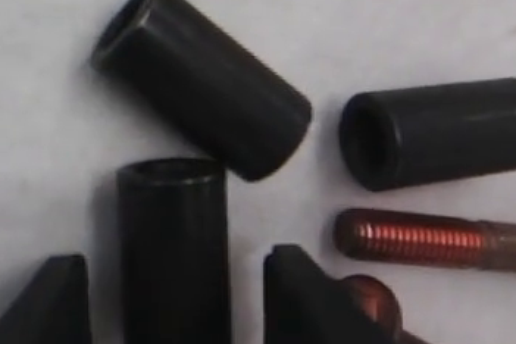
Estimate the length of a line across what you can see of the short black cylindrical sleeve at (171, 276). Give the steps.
Actual span ≈ 1.7 cm
Opposite edges: (120, 278), (229, 274)
Span in the image = √((229 − 120)² + (278 − 274)²) = 109 px
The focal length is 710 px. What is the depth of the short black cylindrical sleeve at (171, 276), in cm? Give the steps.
Depth = focal length × actual span ÷ span in the image = 710 × 1.7 ÷ 109 = 11.1 cm
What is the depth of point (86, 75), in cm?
11.6
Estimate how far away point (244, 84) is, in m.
0.108
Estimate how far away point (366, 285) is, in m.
0.123
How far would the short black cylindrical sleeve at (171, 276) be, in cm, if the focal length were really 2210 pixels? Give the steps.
Depth = focal length × actual span ÷ span in the image = 2210 × 1.7 ÷ 109 = 34.5 cm
